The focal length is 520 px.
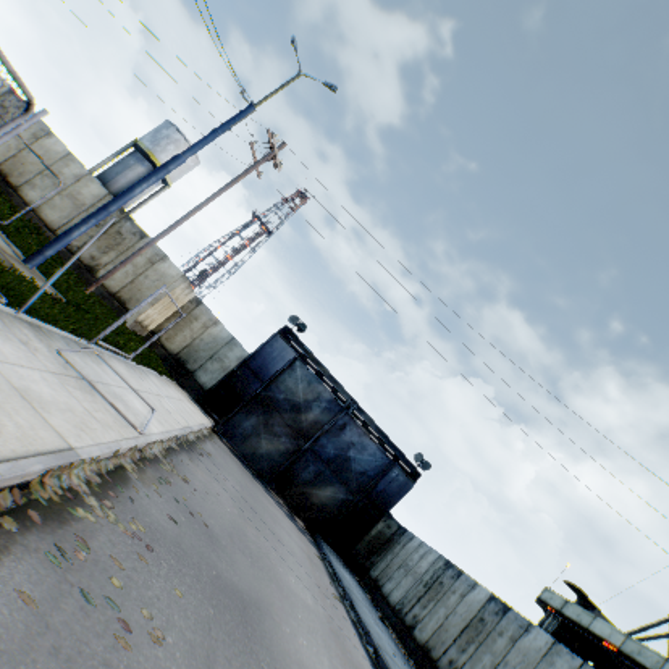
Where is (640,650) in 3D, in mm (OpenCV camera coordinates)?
(12899, 13325, 20367)

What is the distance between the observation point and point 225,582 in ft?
24.4

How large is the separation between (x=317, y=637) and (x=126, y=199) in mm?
12161

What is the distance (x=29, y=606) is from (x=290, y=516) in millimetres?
21471

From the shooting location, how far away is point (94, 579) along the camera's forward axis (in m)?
4.47

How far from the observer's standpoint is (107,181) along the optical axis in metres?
42.3

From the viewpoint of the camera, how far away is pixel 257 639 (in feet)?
21.9

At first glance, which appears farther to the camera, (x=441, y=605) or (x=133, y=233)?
(x=133, y=233)

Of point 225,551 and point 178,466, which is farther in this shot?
point 178,466

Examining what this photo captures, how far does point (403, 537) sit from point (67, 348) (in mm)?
20351

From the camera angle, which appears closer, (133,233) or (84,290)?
(84,290)

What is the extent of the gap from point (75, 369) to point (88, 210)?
1736 cm

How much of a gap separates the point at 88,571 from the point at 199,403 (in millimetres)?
22739

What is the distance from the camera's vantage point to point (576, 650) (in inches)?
986

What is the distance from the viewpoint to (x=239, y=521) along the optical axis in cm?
1224

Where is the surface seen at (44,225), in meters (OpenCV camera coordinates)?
(-12.47, -4.66, 23.70)

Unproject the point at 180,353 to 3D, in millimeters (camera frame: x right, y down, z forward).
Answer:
(-7710, 1024, 26933)

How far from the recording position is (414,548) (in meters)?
23.6

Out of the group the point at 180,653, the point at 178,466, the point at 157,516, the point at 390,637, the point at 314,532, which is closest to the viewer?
the point at 180,653

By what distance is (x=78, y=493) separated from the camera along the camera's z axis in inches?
222

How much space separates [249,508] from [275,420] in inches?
474

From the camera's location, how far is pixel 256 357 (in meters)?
27.5

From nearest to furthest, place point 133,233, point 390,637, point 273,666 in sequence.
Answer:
point 273,666, point 390,637, point 133,233
